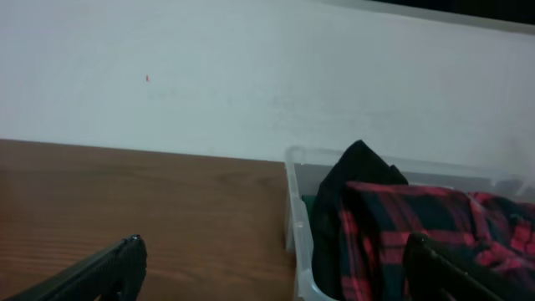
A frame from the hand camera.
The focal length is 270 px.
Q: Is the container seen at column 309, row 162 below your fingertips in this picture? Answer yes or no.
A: no
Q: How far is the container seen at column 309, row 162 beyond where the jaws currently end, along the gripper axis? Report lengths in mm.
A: approximately 303 mm
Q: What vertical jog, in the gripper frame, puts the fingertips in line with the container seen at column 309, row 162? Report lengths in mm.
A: down: 131 mm
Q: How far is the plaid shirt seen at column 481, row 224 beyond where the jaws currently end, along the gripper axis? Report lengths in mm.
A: approximately 148 mm
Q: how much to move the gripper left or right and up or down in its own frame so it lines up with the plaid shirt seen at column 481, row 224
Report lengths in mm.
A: right: 223 mm, down: 120 mm
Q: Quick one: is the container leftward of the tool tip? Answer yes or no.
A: no
